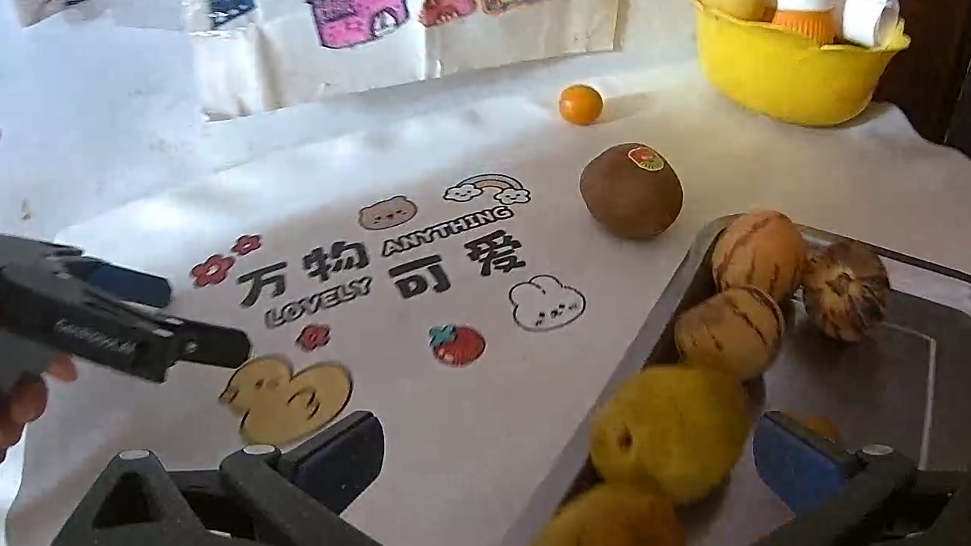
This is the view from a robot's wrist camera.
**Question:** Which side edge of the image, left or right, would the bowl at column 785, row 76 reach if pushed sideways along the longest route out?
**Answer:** left

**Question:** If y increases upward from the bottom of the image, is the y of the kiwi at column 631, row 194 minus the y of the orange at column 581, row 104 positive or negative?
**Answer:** negative

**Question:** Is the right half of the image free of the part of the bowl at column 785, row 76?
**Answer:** no

